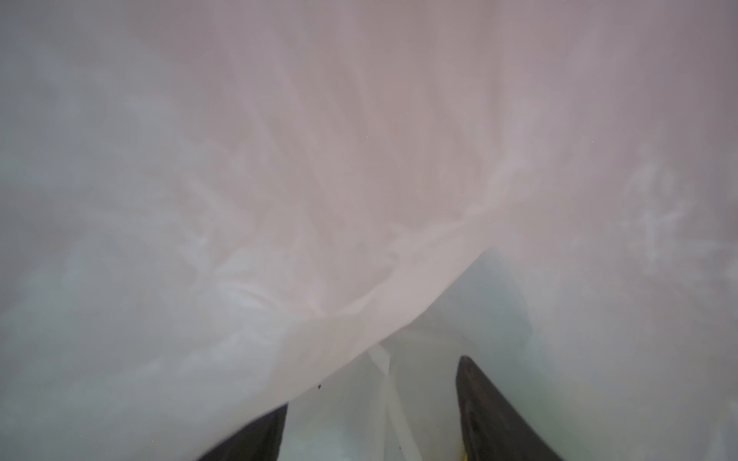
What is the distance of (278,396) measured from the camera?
0.277 ft

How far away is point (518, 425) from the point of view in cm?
6.3

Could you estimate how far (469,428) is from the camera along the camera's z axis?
8.4 cm

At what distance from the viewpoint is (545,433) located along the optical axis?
0.689 feet

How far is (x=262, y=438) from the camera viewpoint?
75mm

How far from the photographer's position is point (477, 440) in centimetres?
7.9

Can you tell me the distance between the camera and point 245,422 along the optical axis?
6.5 cm

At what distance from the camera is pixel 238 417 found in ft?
0.694

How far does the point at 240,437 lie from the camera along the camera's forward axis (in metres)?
0.061
